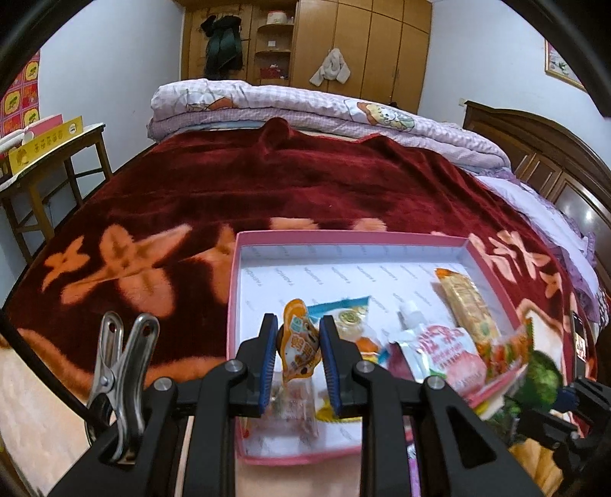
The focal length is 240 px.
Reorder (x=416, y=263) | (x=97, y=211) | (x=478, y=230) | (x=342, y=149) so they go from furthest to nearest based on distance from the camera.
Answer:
(x=342, y=149), (x=478, y=230), (x=97, y=211), (x=416, y=263)

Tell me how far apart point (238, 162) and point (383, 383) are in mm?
447

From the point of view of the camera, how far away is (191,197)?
0.29 metres

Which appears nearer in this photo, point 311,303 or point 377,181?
point 311,303

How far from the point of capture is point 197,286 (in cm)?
18.4

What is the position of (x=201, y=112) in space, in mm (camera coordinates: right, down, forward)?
(-359, -567, 709)

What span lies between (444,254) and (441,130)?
101.5 centimetres

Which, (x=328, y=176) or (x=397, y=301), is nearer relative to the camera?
(x=397, y=301)

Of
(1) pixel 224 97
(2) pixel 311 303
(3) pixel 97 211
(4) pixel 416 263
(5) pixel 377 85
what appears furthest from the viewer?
(5) pixel 377 85

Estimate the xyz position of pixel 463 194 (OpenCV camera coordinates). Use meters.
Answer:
(0.430, -0.173, 0.470)

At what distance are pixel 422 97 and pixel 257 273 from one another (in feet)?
10.38

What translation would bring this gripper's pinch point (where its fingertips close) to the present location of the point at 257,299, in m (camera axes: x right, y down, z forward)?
(-0.031, -0.004, 0.057)

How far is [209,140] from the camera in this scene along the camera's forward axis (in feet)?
1.84

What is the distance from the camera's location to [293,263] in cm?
21.8

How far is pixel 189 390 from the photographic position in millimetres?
67

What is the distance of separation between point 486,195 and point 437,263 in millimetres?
539

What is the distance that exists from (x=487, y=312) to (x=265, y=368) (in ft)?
0.73

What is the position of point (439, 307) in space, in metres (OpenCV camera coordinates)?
(0.144, 0.046, 0.200)

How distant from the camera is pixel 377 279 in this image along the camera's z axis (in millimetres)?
218

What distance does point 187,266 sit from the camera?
19.2cm

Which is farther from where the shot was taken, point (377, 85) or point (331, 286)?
point (377, 85)

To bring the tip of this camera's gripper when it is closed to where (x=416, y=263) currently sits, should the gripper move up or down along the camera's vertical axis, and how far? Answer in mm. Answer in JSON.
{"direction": "up", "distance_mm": 32}

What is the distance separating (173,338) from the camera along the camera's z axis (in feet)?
0.51

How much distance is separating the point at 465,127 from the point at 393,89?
1070mm

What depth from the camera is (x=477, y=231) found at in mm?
357

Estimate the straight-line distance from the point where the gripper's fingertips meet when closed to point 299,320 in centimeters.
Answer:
2.1

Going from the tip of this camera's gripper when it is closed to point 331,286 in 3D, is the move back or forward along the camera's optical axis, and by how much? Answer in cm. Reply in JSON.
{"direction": "forward", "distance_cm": 7.6}
